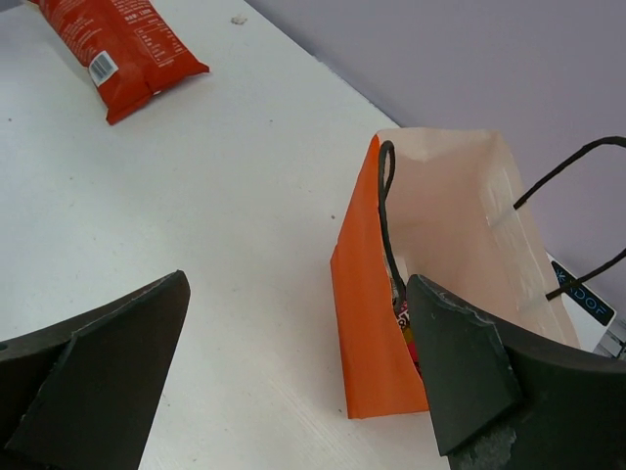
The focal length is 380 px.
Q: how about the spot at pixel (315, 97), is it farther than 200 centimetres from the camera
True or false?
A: False
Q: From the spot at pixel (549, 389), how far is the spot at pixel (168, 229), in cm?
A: 54.1 centimetres
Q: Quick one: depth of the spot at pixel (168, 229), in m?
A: 0.543 metres
